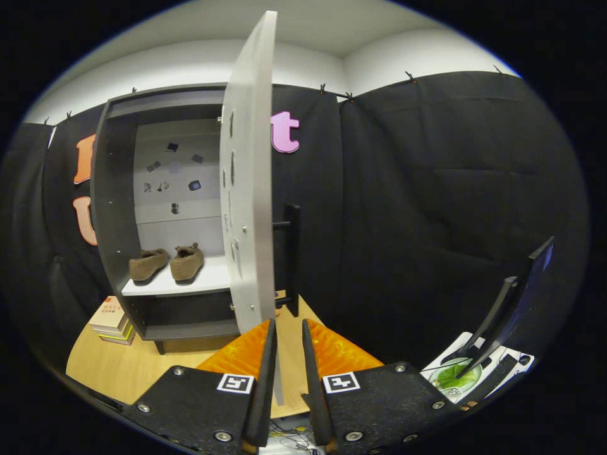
Question: Guess how far the white shelf at 206,282 is from the lens. Tell me briefly.
Answer: Measured from the camera, the white shelf at 206,282 is 48.2cm away.

Question: Let me know the depth of the shoe cabinet at 114,209. Tell me briefly.
Answer: The range from the camera to the shoe cabinet at 114,209 is 38.4cm.

Question: Compute the depth of the spot at pixel 341,215 in camera coordinates. Tell me briefly.
Answer: The distance between the lens and the spot at pixel 341,215 is 105.8cm.

